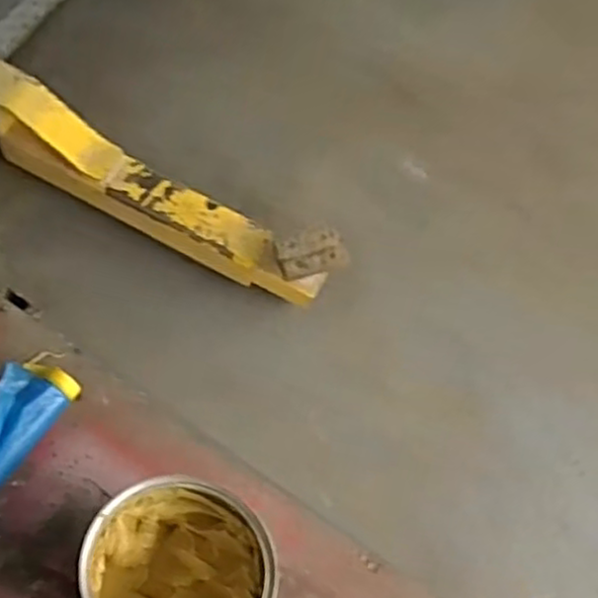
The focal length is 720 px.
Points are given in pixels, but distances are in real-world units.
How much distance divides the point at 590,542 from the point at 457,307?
1.774 ft

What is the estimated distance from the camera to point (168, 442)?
0.731 metres

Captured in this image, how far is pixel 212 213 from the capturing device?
152.3cm

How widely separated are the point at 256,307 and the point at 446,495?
539 mm

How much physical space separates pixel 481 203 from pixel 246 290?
602 mm

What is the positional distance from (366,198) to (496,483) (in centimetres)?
67.6

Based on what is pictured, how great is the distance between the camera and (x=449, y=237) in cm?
172.5

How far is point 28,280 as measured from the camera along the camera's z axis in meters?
1.522

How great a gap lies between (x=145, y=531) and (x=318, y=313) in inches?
37.92

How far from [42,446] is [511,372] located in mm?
1147

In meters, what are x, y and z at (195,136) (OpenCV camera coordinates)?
(-0.248, -0.359, 1.762)

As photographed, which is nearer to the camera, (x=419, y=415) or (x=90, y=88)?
(x=419, y=415)

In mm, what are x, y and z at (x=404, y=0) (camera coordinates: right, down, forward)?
(227, -678, 1984)

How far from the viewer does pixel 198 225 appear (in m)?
1.507

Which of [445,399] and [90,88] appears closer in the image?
[445,399]

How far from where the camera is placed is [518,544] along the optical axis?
1449 mm

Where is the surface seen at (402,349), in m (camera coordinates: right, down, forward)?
(0.207, 0.112, 1.567)

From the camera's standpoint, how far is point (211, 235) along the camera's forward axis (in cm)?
150.0

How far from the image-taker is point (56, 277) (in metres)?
1.531

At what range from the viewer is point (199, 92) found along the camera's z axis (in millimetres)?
1821
